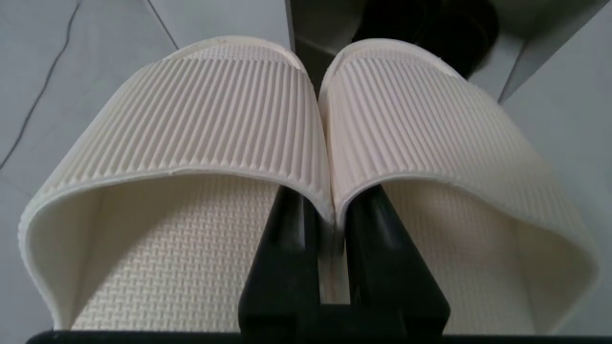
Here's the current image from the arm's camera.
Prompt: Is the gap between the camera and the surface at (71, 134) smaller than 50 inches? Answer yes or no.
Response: yes

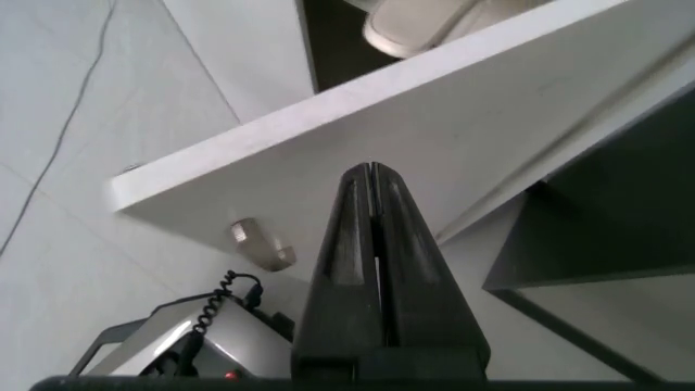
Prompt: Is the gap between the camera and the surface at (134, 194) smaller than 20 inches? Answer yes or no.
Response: yes

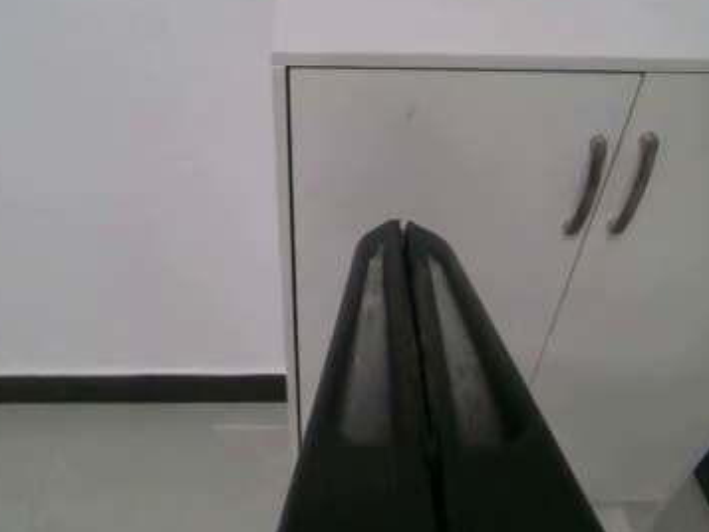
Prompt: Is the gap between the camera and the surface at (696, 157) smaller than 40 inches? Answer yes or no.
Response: yes

